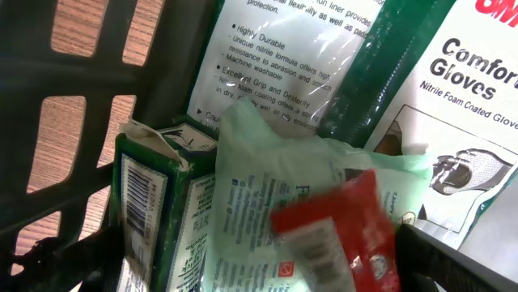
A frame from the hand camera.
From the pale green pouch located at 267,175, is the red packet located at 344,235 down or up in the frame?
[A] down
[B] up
A
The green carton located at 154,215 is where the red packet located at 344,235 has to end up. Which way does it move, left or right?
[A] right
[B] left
B
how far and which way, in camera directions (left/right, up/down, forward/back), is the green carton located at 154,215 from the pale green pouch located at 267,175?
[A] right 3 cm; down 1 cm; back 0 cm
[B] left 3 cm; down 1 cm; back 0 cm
B
